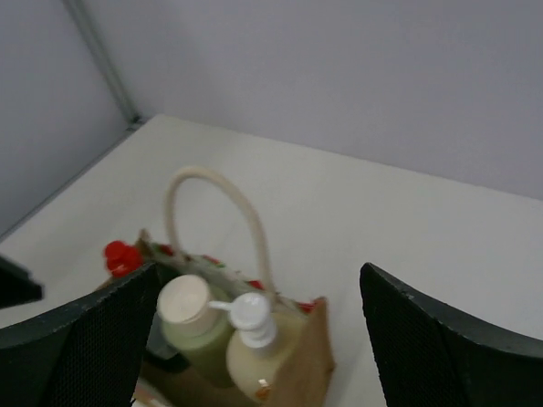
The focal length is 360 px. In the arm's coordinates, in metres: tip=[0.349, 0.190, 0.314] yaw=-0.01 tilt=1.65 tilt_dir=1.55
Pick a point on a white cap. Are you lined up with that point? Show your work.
White cap: at (185, 298)
Spot straight below the gripper: below the image
Gap right in the image: about -0.091 m
Gap up in the image: about 0.085 m
Image right, in the arm's axes = (cos(yaw), sin(yaw)) = (cos(-0.01), sin(-0.01)) = (1.000, -0.010)
Image up, in the arm's axes = (-sin(yaw), cos(yaw)) = (0.010, 1.000)
Move = gap right * image right + gap up * image up = -0.091 * (1.000, -0.010) + 0.085 * (0.010, 1.000) = (-0.090, 0.086) m
New position = tip + move = (0.349, 0.190) + (-0.090, 0.086) = (0.259, 0.276) m
Length of the move = sqrt((-0.090)^2 + 0.086^2) = 0.124 m
Lined up (within 0.02 m)? 0.124 >= 0.02, so no
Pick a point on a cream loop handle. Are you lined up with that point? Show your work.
Cream loop handle: at (197, 172)
Spot straight below the gripper: below the image
Gap right in the image: about -0.057 m
Gap up in the image: about 0.132 m
Image right, in the arm's axes = (cos(yaw), sin(yaw)) = (cos(-0.01), sin(-0.01)) = (1.000, -0.010)
Image up, in the arm's axes = (-sin(yaw), cos(yaw)) = (0.010, 1.000)
Move = gap right * image right + gap up * image up = -0.057 * (1.000, -0.010) + 0.132 * (0.010, 1.000) = (-0.056, 0.133) m
New position = tip + move = (0.349, 0.190) + (-0.056, 0.133) = (0.293, 0.323) m
Length of the move = sqrt((-0.056)^2 + 0.133^2) = 0.144 m
Lined up (within 0.02 m)? 0.144 >= 0.02, so no
